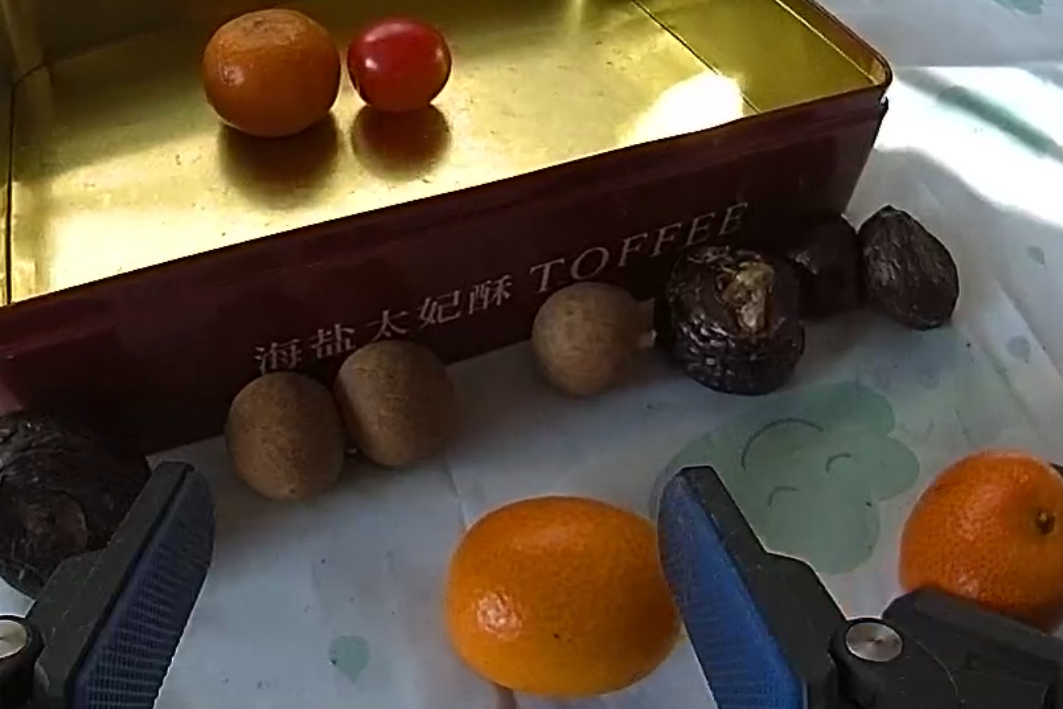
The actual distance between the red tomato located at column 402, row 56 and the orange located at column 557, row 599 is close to 16.4 centimetres.
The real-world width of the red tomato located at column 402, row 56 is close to 3.0 centimetres.
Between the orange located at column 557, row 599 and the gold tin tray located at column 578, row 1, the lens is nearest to the orange.
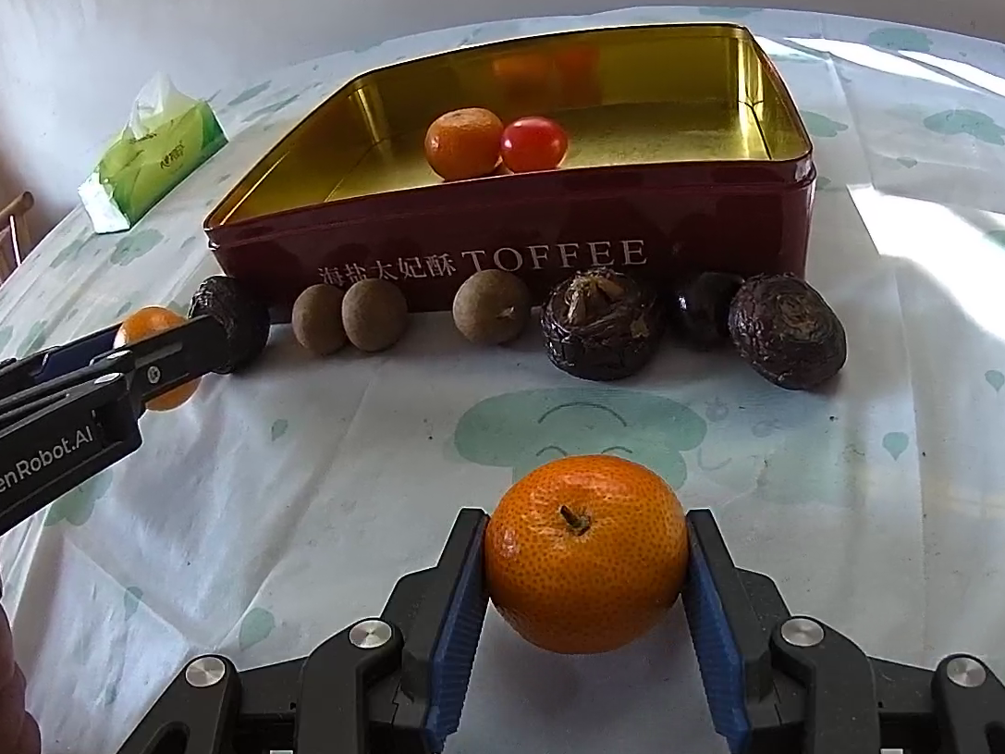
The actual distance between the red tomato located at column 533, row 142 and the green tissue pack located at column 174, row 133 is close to 38.1 centimetres.
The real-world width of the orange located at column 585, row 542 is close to 3.8 centimetres.
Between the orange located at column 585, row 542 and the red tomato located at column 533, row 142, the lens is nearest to the orange.
